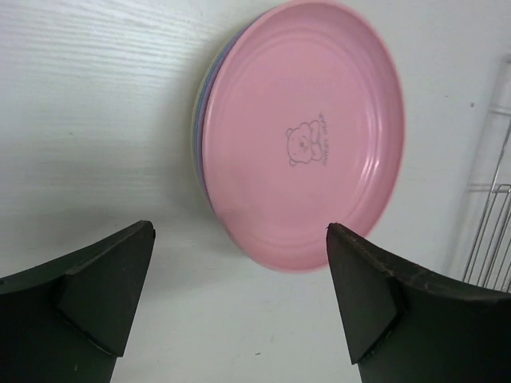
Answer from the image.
Prompt: In the approach direction, what's the distance between the fingertips and the pink plate near [304, 136]? Answer in centimeters. A rough figure will do. Reply in plain English.
Response: Measured along the approach axis, the fingertips are short of the pink plate near [304, 136] by 12 cm.

Prompt: Which side would I find the pink plate near [304, 136] on relative to my fingers, left or right? Reply in plain English.
Response: To grasp the pink plate near [304, 136], the jaws have to slide right.

